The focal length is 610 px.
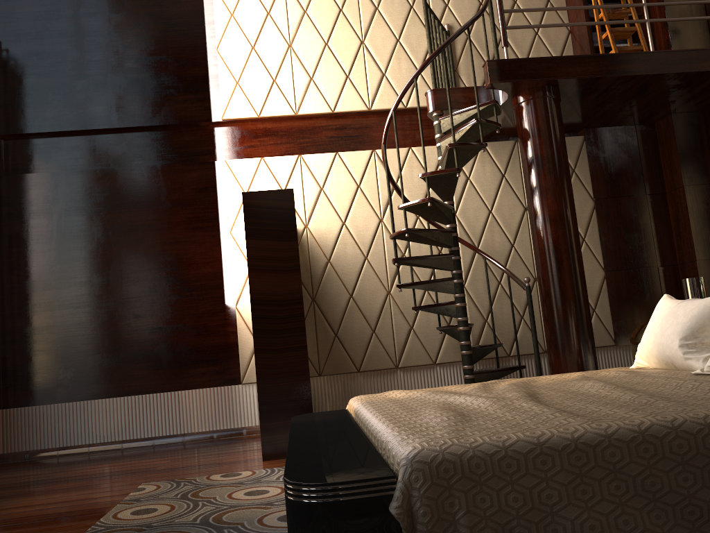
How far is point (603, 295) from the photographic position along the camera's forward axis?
16.5ft

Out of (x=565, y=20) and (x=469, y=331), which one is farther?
(x=565, y=20)

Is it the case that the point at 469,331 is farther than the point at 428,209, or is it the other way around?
the point at 469,331

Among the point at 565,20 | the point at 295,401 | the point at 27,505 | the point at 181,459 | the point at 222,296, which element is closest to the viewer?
the point at 27,505

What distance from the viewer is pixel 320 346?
15.6 feet

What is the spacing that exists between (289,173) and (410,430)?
366cm

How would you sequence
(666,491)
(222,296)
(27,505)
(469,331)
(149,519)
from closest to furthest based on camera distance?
(666,491) < (149,519) < (27,505) < (469,331) < (222,296)

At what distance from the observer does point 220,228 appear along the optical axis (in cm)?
485

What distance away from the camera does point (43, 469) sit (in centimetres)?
394

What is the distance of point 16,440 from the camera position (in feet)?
14.8

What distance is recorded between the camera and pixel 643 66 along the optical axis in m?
4.17

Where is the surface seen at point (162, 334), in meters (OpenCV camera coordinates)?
(-1.47, 0.52, 4.70)

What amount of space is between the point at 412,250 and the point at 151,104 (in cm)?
240

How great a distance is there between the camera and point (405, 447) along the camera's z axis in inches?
52.2

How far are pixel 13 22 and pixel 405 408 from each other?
4770mm

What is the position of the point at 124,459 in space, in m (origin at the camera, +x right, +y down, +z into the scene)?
(-1.50, 1.26, 4.01)

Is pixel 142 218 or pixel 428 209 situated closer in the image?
pixel 428 209

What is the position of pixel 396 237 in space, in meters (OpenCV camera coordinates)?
(0.29, -0.21, 4.29)

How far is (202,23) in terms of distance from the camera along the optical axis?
506 cm

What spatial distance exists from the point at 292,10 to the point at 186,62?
3.18ft

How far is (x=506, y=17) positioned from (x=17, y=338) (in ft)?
15.5

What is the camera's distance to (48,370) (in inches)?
181

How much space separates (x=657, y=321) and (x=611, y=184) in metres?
3.07
